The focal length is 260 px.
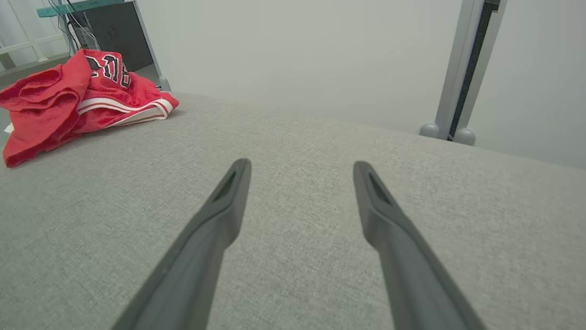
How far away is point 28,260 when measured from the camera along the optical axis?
0.205 meters

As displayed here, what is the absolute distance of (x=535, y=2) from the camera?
36.6 centimetres

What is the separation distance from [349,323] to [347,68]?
0.551m

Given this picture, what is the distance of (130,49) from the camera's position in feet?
6.110

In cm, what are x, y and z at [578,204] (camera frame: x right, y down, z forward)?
(24.1, 3.4, 20.0)

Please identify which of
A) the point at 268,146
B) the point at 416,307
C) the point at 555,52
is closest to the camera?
the point at 416,307

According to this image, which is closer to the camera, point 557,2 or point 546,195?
point 546,195

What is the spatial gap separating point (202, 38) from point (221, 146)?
63.2cm

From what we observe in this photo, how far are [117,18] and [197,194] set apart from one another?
2101 mm

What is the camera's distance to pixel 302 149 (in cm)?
29.4

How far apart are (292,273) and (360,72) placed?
517 mm

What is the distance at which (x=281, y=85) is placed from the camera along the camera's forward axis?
2.372 feet

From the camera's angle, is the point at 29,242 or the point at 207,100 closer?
the point at 29,242

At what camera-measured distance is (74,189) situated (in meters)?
0.270

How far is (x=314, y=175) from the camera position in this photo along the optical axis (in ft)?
0.826

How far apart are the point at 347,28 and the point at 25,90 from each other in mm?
551

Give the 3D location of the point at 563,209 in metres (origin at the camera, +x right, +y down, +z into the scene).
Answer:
(0.221, 0.037, 0.196)

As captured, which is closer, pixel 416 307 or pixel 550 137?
pixel 416 307

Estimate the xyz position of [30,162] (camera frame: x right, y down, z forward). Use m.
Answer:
(-0.333, -0.004, 0.331)

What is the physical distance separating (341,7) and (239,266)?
54.4cm

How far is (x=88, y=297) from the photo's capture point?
0.175m

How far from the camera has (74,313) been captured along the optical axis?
16.8 centimetres

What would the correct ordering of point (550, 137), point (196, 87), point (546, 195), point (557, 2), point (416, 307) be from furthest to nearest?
point (196, 87) > point (550, 137) > point (557, 2) > point (546, 195) > point (416, 307)
